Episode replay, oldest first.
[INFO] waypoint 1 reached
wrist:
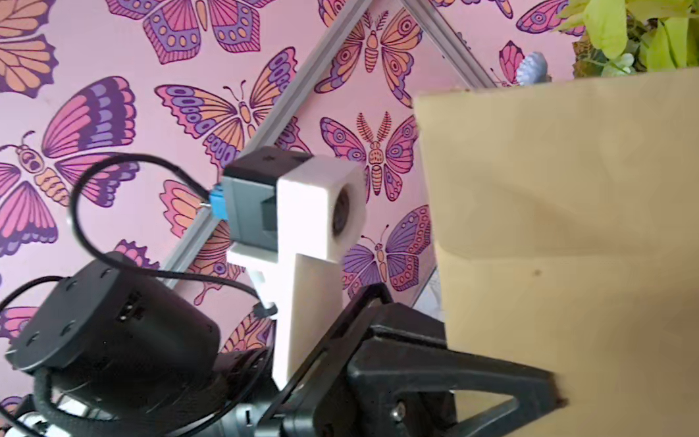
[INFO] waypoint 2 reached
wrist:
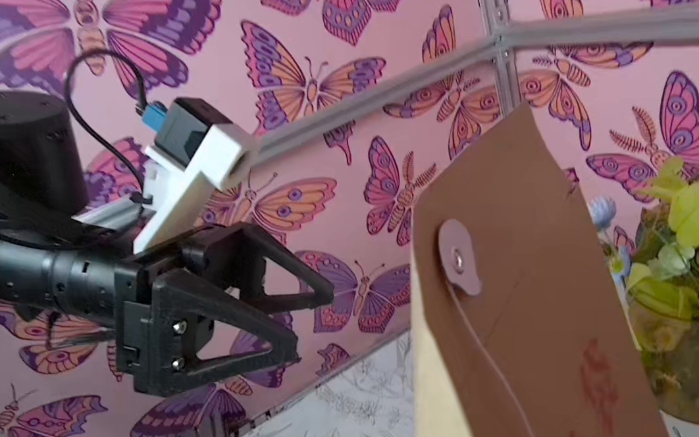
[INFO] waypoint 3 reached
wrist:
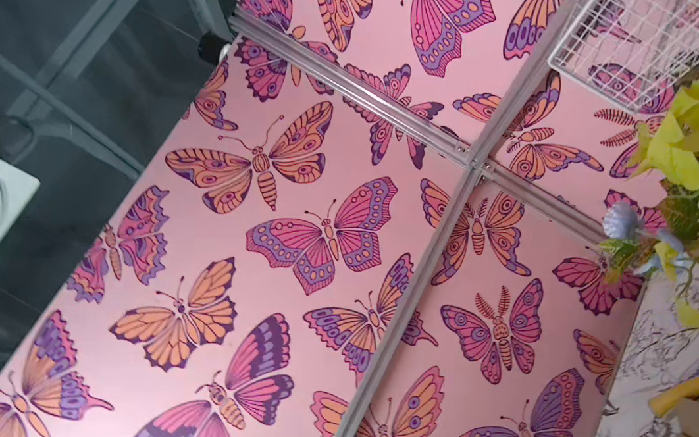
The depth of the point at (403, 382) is 79.6 cm.
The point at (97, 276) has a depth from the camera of 85.3 cm.
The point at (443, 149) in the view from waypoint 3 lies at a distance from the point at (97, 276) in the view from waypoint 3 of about 66.8 cm.
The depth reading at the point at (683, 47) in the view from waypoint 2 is 50.8 cm.
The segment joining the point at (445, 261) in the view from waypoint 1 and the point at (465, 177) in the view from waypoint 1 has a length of 3.1 cm.
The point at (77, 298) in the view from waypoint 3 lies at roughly 84.3 cm from the camera.
